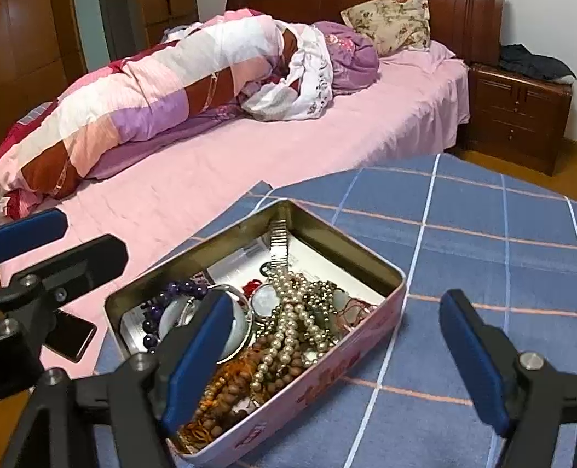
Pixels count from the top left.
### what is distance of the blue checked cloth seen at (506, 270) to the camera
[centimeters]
26.3 centimeters.

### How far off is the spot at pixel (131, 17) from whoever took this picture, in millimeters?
2268 millimeters.

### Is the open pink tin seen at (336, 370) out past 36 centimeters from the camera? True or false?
False.

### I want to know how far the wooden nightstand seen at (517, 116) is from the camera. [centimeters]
124.6 centimeters.

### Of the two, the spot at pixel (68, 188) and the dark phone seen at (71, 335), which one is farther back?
The spot at pixel (68, 188).

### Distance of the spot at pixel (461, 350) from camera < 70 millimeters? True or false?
False.

